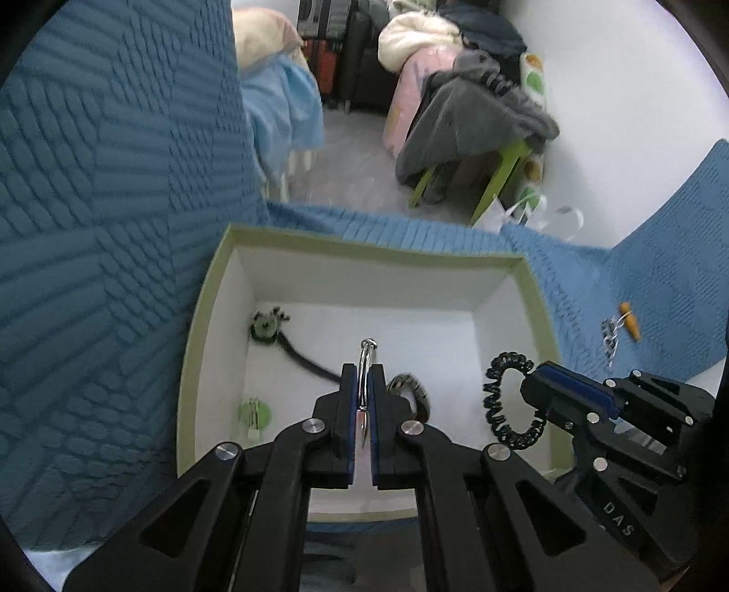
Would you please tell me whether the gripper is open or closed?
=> The gripper is nearly closed, with a small silver item between its fingertips.
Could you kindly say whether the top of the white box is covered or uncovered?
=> The top of the box is uncovered.
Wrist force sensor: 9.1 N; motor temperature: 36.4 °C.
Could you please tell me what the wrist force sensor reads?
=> 9.1 N
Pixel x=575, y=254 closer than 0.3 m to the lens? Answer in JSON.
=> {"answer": false}
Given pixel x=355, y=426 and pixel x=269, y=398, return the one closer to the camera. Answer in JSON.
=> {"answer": "pixel x=355, y=426"}
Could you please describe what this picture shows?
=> A black two-fingered gripper is held over a white box with a pale green rim that contains a few small items, with blue quilted fabric around it and a chair piled with clothes in the background.
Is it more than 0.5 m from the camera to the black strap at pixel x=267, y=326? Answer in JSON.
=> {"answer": false}
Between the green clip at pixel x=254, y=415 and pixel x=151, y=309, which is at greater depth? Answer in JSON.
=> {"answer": "green clip at pixel x=254, y=415"}
